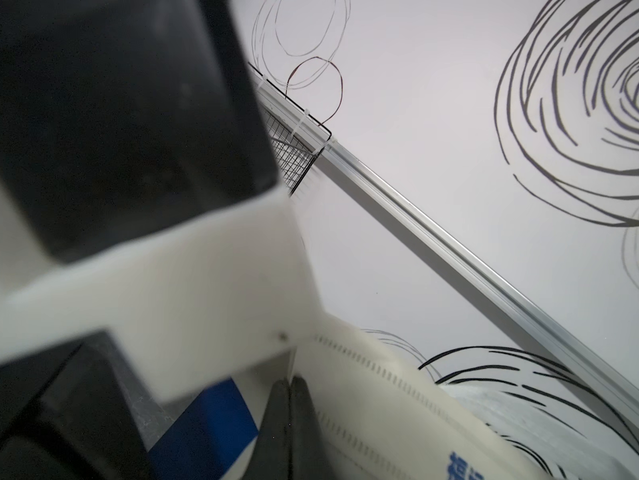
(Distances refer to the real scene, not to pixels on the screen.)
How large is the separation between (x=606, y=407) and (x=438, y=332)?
7.34 inches

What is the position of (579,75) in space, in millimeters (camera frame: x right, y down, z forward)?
(301, -180, 352)

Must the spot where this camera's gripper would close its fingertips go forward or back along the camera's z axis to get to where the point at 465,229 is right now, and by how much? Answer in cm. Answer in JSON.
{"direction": "forward", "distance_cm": 30.9}

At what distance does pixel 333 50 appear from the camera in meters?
0.470

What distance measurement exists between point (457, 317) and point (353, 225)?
0.205m

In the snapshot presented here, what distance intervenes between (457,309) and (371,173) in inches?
9.00

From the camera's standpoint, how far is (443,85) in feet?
1.336

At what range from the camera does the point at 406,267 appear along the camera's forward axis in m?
0.451

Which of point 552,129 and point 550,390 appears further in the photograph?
point 550,390

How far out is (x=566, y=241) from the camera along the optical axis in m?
0.365

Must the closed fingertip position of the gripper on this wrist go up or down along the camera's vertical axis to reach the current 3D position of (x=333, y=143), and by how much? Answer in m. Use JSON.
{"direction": "up", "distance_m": 0.193}

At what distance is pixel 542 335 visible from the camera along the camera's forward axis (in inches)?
13.78

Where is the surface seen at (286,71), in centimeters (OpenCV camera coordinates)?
(-6.7, -30.3, 51.1)

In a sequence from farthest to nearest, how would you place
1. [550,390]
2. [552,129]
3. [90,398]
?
[550,390] > [552,129] > [90,398]

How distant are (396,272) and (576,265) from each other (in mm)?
207

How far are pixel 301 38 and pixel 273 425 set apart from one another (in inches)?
22.80

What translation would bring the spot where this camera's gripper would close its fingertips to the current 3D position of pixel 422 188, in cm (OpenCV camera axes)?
(16.2, -12.2, 32.9)

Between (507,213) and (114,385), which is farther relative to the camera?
(507,213)

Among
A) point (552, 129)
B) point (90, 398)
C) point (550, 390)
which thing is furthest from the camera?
point (550, 390)

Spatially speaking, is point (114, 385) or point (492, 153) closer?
point (114, 385)

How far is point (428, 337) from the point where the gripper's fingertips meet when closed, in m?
0.402

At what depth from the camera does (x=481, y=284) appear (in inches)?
14.51

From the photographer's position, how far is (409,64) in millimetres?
423

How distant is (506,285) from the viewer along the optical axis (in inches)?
14.10

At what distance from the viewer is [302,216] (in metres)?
0.522

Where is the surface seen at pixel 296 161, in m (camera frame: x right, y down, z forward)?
(-0.043, -0.126, 0.456)

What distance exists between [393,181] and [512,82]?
178 millimetres
